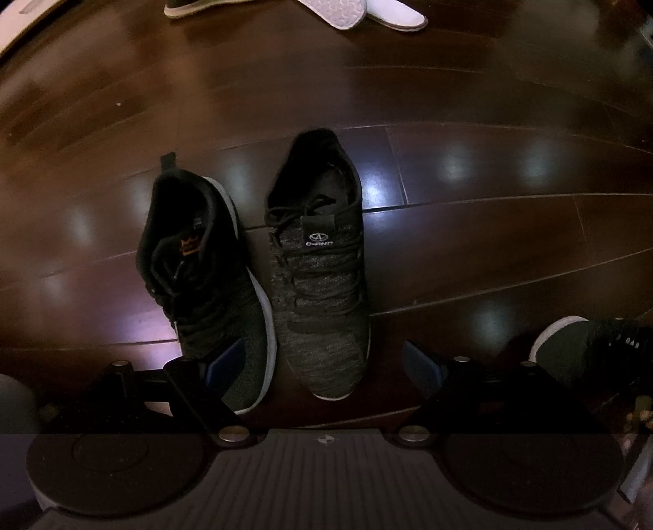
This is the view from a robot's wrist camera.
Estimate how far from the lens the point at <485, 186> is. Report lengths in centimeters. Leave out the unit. 36.8
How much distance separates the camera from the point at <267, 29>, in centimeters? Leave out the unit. 40.0
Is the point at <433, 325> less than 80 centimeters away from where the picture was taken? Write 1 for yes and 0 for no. 1
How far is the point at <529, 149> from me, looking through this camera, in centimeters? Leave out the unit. 37.7
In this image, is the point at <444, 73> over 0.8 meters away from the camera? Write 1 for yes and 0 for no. 0
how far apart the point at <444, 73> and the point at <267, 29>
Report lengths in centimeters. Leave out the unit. 31.0
